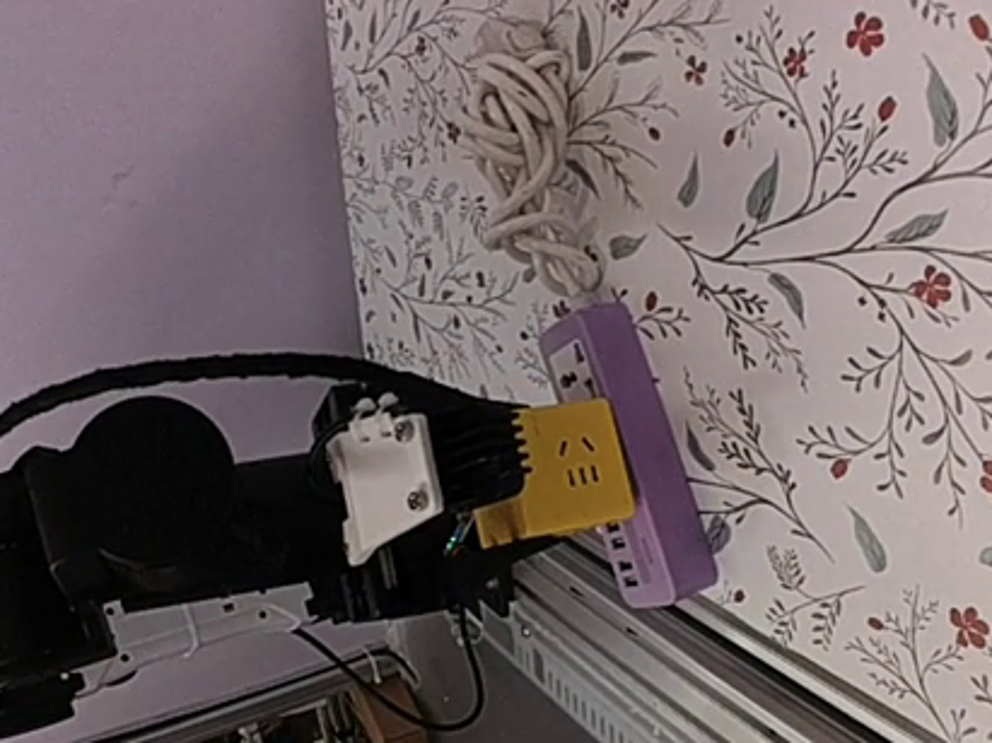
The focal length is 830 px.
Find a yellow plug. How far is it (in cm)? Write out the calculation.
Location: (575, 490)
Endpoints: (539, 409), (558, 533)
Size in the image = sqrt((558 - 539)^2 + (533 - 409)^2) = 125 px
Real size ≈ 5.8 cm
Depth = focal length * real size / size in the image = 830 * 5.8 / 125 = 38.5 cm
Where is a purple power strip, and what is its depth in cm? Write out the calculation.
Location: (662, 558)
Endpoints: (580, 309), (675, 600)
Size in the image = sqrt((675 - 580)^2 + (600 - 309)^2) = 306 px
Real size ≈ 15.4 cm
Depth = focal length * real size / size in the image = 830 * 15.4 / 306 = 41.8 cm
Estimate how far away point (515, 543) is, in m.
0.388
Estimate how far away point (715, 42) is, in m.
0.316
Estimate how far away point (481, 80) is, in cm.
40.1
